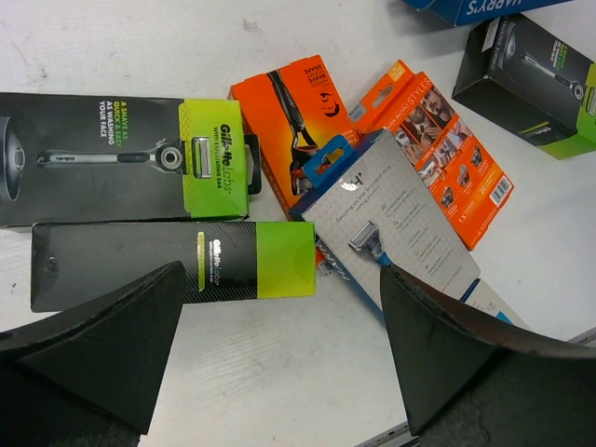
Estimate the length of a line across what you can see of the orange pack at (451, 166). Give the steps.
Physical span ≈ 19.7 cm
Opposite edges: (376, 84), (496, 215)
Span in the image = √((496 - 376)² + (215 - 84)²) = 178 px
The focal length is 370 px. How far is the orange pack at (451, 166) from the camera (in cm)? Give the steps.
Depth = focal length · physical span / span in the image = 370 · 19.7 / 178 = 40.9 cm
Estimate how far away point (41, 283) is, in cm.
21.8
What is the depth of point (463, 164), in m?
0.39
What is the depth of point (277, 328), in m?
0.35
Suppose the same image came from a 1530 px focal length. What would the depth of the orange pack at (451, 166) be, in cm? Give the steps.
Depth = focal length · physical span / span in the image = 1530 · 19.7 / 178 = 169.3 cm
